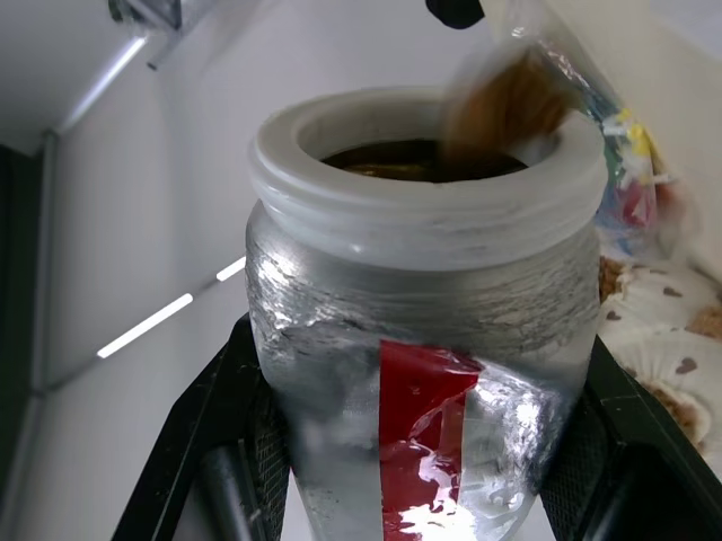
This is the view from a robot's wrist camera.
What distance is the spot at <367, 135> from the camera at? Approx. 6.7 cm.
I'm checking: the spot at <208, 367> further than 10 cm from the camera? No.
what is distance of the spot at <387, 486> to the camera Approx. 6.6 cm.
